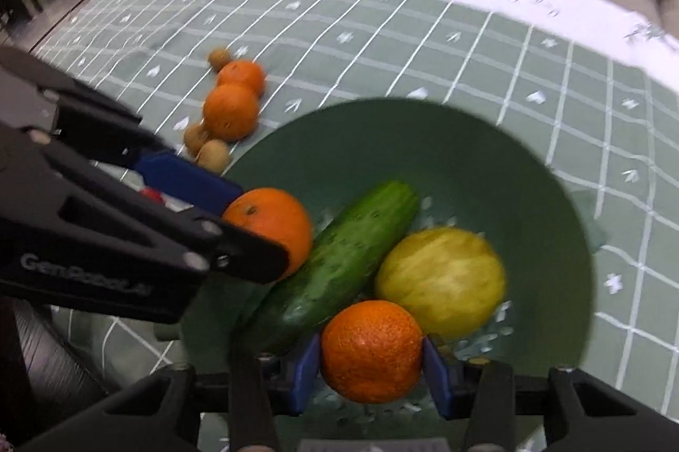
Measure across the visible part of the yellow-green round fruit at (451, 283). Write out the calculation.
Real size ≈ 6.0 cm
Endpoints: (399, 242), (491, 314)
Apparent size = √((491 - 399)² + (314 - 242)²) = 117 px
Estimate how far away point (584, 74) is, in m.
0.32
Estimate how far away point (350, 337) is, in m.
0.14
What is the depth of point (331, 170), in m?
0.23
